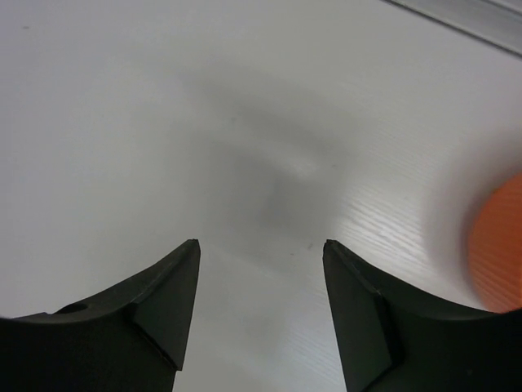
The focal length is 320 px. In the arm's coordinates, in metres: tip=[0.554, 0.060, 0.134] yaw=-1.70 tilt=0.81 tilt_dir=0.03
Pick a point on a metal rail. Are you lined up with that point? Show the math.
Metal rail: at (465, 16)
Spot straight below the gripper: (288, 214)
Gap right in the picture: about 0.147 m
Gap up in the picture: about 0.165 m
Picture right, in the arm's axes = (cos(yaw), sin(yaw)) = (cos(-1.70), sin(-1.70)) = (-0.129, -0.992)
Picture up, in the arm's axes = (-sin(yaw), cos(yaw)) = (0.992, -0.129)
Move = gap right * picture right + gap up * picture up = 0.147 * (-0.129, -0.992) + 0.165 * (0.992, -0.129) = (0.145, -0.167) m
Goal = tip + move = (0.554, 0.060) + (0.145, -0.167) = (0.699, -0.107) m
Distance to move = sqrt(0.145^2 + (-0.167)^2) = 0.221 m
Lined up (within 0.02 m)? 0.221 >= 0.02, so no
